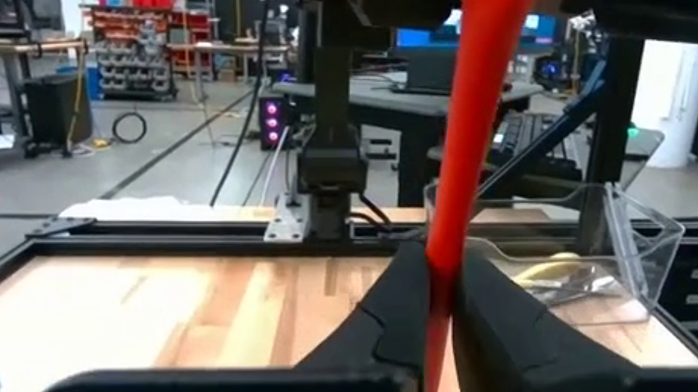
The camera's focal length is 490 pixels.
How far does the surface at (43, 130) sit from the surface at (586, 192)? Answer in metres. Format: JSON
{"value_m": 3.971}

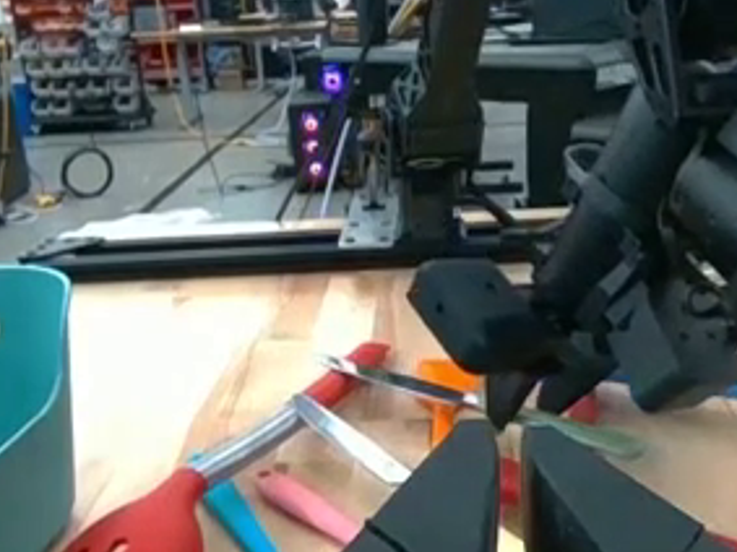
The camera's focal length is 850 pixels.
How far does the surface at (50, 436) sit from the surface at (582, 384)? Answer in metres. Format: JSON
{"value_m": 0.258}

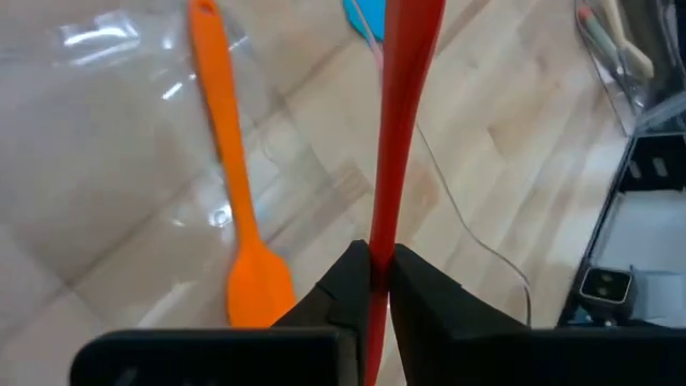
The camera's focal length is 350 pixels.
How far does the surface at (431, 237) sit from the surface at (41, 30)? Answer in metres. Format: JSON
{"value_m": 0.318}

